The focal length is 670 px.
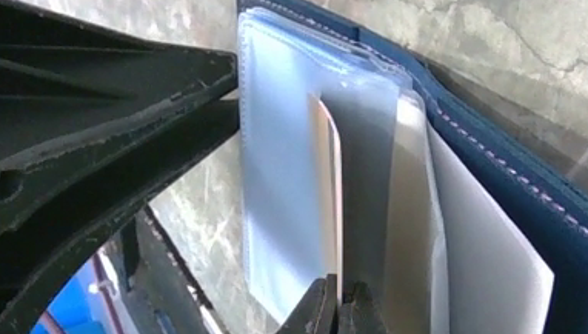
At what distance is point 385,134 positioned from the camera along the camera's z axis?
14.4 centimetres

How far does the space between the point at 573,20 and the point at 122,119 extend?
0.126m

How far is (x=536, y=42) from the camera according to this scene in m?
0.113

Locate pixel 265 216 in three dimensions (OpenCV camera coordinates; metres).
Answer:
(-0.008, 0.015, 0.204)

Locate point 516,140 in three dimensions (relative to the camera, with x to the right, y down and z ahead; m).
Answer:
(0.042, -0.005, 0.122)

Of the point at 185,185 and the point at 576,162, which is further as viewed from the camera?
the point at 185,185

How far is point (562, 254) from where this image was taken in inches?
4.28

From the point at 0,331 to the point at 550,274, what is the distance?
0.489 feet

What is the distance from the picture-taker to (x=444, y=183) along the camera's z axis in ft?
0.428

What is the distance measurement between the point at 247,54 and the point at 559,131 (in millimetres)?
104

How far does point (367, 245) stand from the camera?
154mm

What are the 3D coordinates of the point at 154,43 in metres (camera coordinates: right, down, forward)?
(-0.041, -0.037, 0.211)

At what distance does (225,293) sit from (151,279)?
0.423 ft

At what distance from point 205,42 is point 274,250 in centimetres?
8.9

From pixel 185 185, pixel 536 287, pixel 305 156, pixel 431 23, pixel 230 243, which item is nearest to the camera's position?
pixel 536 287

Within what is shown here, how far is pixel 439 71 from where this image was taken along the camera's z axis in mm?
138

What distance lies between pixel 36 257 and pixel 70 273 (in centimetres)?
1.4

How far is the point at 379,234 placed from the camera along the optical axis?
0.492 feet

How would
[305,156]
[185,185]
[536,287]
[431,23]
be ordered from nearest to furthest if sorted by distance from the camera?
[536,287]
[431,23]
[305,156]
[185,185]

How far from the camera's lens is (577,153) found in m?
0.110

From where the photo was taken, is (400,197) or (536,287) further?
(400,197)

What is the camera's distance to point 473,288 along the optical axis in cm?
12.7

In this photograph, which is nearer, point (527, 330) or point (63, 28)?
point (527, 330)
